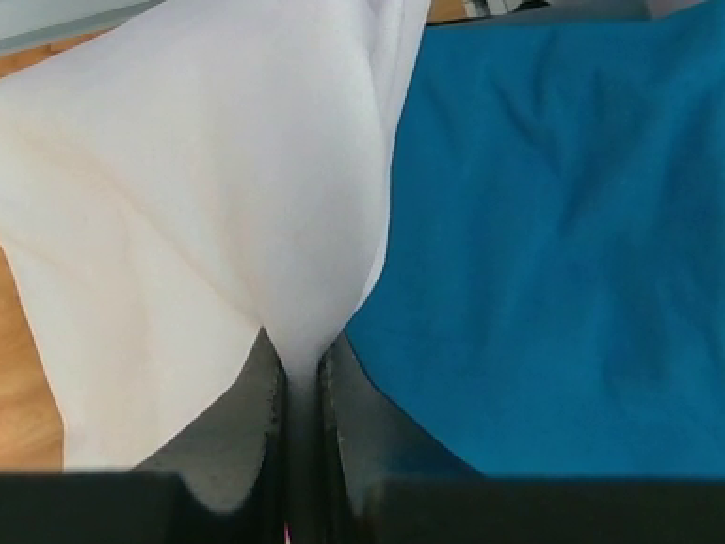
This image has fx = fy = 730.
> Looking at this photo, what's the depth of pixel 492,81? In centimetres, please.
29
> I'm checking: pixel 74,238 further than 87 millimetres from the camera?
yep
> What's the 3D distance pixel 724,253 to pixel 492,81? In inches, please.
4
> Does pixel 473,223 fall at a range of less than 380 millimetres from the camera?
yep
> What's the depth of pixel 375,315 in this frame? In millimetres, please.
280
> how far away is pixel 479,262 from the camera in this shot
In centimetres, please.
28
